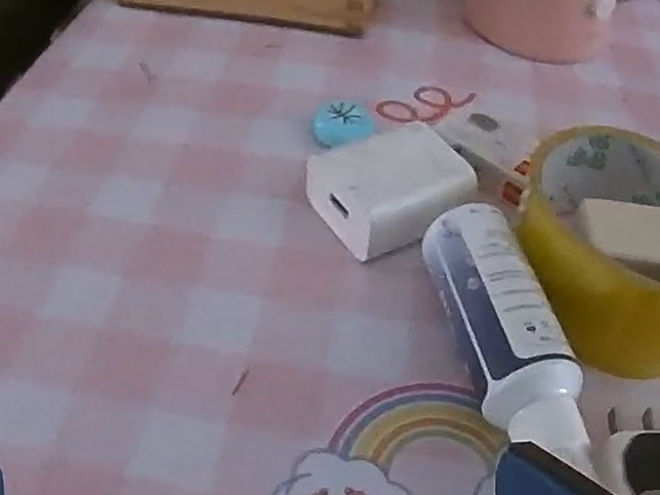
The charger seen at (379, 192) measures 6 cm across.
